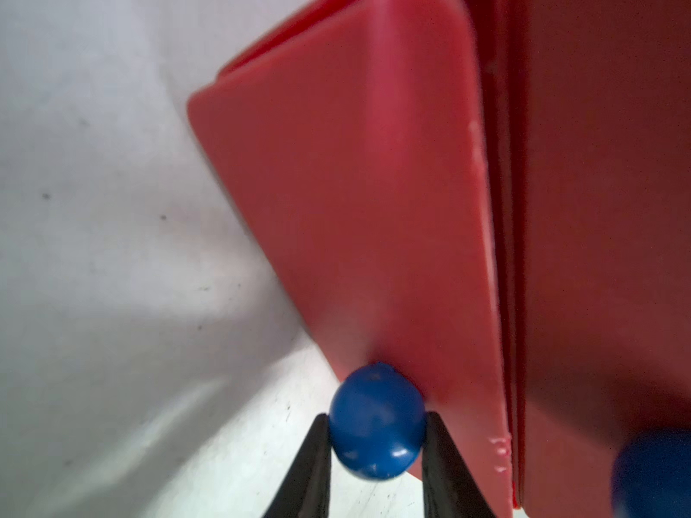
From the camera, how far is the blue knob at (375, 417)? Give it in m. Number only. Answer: 0.082
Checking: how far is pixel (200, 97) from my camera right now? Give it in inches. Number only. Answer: 2.6
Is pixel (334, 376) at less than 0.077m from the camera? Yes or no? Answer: No
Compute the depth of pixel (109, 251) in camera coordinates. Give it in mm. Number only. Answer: 67
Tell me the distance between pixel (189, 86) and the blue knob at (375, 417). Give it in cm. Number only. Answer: 9.5
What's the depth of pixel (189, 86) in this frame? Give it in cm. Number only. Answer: 7.4
